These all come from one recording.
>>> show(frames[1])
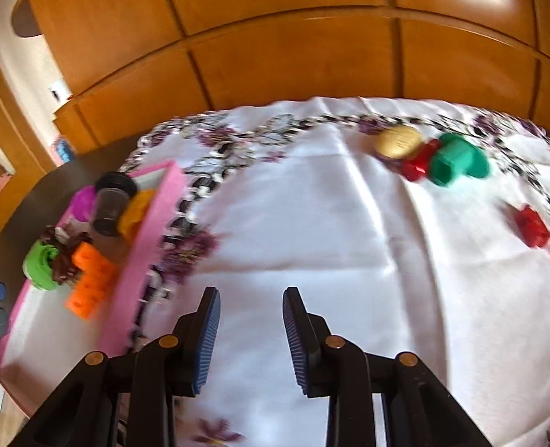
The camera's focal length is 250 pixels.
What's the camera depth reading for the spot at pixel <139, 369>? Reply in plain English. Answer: Its depth is about 5.8 cm.
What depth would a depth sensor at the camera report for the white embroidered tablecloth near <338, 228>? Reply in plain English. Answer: That's 19.4 cm.
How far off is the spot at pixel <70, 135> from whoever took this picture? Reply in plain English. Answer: The depth is 56.6 cm.
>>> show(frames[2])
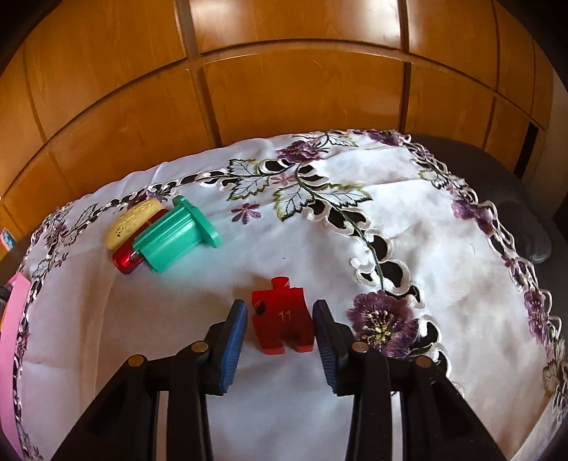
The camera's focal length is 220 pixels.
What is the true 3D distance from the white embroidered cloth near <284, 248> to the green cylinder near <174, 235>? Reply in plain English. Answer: roughly 8.6 cm
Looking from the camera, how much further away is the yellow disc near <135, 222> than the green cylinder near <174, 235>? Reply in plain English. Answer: The gap is 2.4 cm.
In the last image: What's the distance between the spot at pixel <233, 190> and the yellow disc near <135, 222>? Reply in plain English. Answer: I get 10.8 cm.
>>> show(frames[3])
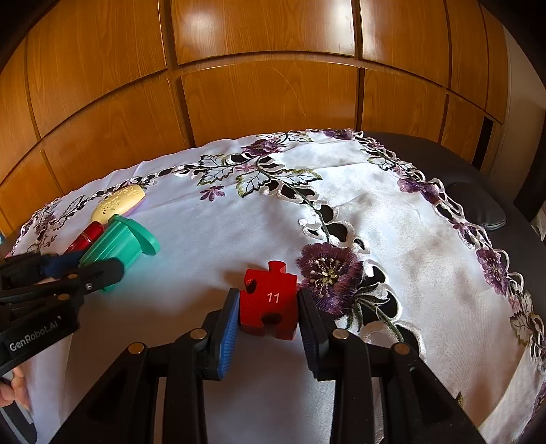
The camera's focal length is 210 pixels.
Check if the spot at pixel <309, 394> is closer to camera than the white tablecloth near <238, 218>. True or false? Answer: true
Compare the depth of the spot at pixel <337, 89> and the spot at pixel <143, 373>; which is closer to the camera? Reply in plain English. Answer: The spot at pixel <143, 373> is closer to the camera.
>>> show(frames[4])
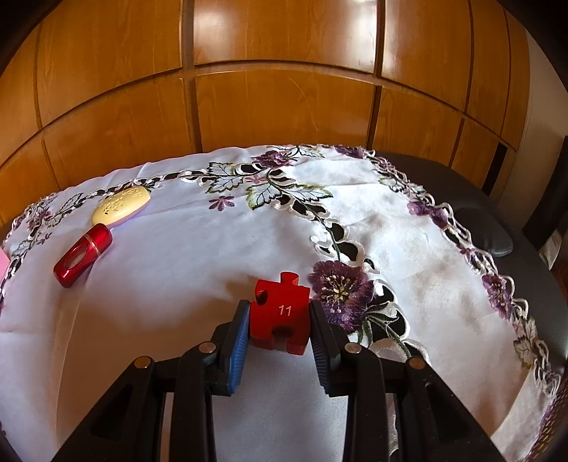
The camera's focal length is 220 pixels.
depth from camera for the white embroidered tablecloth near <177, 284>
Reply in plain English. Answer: 14.5 cm from the camera.
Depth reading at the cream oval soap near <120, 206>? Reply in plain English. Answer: Roughly 18.2 cm from the viewpoint.
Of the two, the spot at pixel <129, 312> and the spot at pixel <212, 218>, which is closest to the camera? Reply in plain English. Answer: Going with the spot at pixel <129, 312>.
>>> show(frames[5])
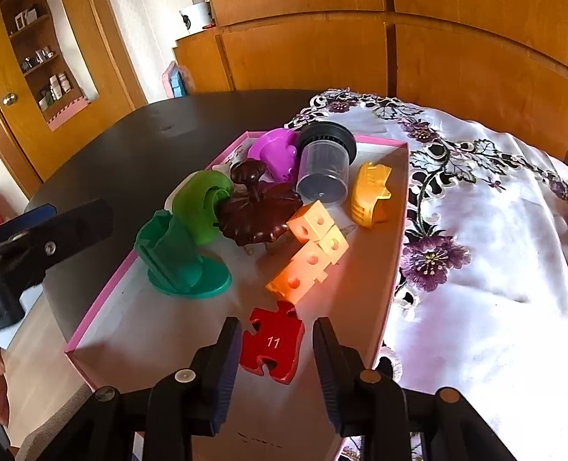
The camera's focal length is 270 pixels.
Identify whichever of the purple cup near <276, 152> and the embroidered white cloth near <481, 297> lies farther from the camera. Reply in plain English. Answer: Probably the purple cup.
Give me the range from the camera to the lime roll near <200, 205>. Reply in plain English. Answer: 19.9 cm from the camera.
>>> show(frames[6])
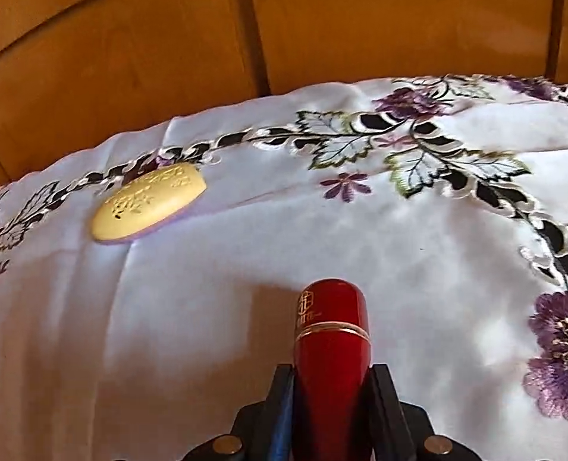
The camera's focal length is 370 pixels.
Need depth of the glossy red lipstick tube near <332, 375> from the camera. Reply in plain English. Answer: Its depth is about 10.2 cm.
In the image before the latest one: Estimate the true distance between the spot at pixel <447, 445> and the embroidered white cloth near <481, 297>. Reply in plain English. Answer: It's about 14.8 cm.
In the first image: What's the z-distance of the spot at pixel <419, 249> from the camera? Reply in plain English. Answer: That's 16.7 cm.
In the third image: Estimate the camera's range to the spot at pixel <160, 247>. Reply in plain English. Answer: The camera is 16.7 cm from the spot at pixel <160, 247>.
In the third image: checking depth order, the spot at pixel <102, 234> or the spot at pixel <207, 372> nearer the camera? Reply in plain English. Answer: I'd say the spot at pixel <207, 372>.
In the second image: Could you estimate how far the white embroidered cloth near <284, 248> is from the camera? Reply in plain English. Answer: I'd say 16.9 cm.
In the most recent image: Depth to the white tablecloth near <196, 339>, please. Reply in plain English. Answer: Roughly 14.9 cm.
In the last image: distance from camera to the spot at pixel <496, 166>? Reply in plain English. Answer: 20.3 cm.
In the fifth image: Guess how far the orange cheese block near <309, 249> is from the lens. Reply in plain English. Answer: Depth: 17.3 cm.
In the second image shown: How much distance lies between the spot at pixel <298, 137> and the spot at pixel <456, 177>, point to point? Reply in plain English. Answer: Looks like 23.9 cm.
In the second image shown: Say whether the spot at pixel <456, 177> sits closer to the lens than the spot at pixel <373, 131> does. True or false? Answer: true
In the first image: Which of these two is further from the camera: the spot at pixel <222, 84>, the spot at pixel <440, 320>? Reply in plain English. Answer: The spot at pixel <222, 84>, I'd say.
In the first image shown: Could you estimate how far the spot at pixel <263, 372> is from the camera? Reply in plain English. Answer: Depth: 12.8 cm.
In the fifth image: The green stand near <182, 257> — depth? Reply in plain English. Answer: Its depth is about 17.5 cm.
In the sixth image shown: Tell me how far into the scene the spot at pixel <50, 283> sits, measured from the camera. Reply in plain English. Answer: Somewhere near 19.5 cm.
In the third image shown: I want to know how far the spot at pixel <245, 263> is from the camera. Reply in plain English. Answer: Maybe 15.1 cm.
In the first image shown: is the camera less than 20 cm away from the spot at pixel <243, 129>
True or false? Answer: false
